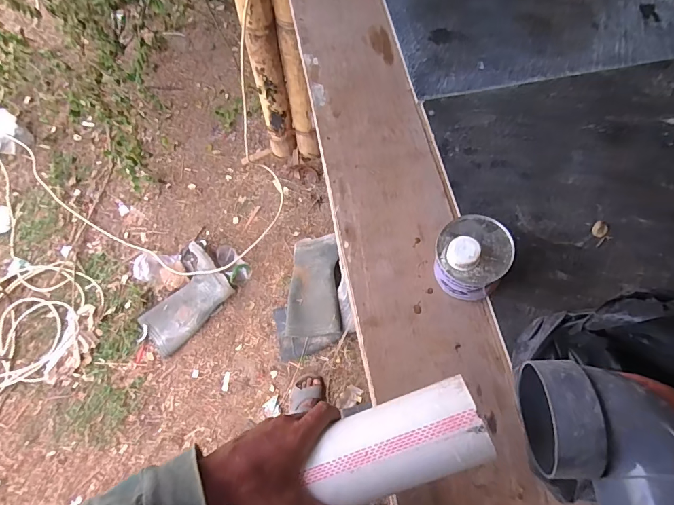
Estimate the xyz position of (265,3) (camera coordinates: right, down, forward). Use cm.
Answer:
(-18.9, -66.3, 106.0)

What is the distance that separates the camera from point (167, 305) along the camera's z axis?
151.6 centimetres

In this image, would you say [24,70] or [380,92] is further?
[24,70]

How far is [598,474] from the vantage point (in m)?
0.311

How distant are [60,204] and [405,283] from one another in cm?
170.9

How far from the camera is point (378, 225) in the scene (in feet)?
2.197

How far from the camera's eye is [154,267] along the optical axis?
5.113 feet

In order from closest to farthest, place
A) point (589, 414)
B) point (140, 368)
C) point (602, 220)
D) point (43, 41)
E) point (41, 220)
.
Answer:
point (589, 414)
point (602, 220)
point (140, 368)
point (41, 220)
point (43, 41)

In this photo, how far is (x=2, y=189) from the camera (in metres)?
1.743

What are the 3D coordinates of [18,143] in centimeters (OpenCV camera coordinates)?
(-142.2, -48.7, 177.7)

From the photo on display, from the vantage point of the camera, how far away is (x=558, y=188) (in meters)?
0.666

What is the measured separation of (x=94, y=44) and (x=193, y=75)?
21.39 inches

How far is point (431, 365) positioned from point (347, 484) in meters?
0.258

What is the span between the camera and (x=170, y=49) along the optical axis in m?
1.970

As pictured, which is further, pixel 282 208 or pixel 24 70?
pixel 24 70

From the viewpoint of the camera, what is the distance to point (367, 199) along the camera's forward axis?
0.689m

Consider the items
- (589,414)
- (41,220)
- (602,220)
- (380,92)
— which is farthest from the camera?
(41,220)

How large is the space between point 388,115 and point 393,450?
1.949ft

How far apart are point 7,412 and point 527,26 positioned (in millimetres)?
1962

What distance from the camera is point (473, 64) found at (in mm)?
775

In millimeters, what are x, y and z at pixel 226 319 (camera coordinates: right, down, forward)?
(-413, 251, 1489)

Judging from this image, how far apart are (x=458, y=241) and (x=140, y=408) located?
1.356 meters

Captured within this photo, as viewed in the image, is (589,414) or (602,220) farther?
(602,220)
